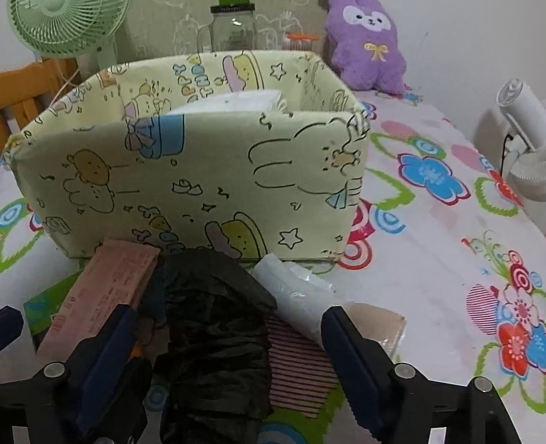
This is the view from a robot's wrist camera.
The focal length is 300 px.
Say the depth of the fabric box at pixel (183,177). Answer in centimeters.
13.3 cm.
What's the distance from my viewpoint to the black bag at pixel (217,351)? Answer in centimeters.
10.9 cm.
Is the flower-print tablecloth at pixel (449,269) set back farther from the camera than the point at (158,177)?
Yep.
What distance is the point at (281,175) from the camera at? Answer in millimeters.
135 mm.
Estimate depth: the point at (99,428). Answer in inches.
2.4 in.
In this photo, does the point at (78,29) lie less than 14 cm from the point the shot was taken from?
Nope.
